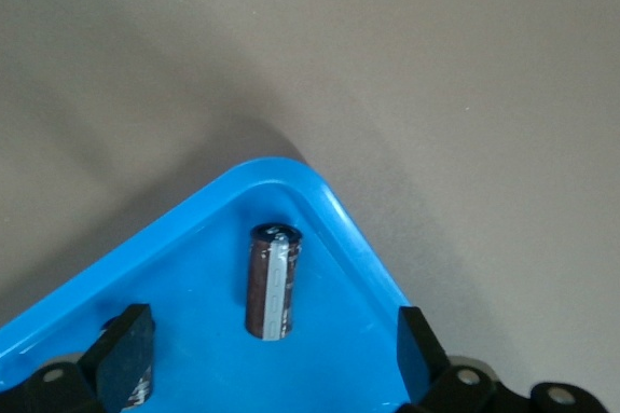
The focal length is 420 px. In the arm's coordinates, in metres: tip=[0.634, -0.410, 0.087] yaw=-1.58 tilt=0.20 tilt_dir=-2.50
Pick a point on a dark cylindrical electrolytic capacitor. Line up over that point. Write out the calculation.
Dark cylindrical electrolytic capacitor: at (274, 249)
Spot straight below the gripper: (267, 260)
Gap right in the image ≈ 0.004 m
Gap up in the image ≈ 0.006 m
Image right, in the arm's axes = (cos(yaw), sin(yaw)) = (cos(-1.58), sin(-1.58)) = (-0.009, -1.000)
Image up, in the arm's axes = (-sin(yaw), cos(yaw)) = (1.000, -0.009)
Move = gap right × image right + gap up × image up = 0.004 × (-0.009, -1.000) + 0.006 × (1.000, -0.009) = (0.006, -0.004) m
New position = tip + move = (0.634, -0.410) + (0.006, -0.004) = (0.640, -0.414) m
Length of the move = √(0.006² + (-0.004)²) = 0.007 m
Lined up already (within 0.02 m)? 0.007 < 0.02, so yes
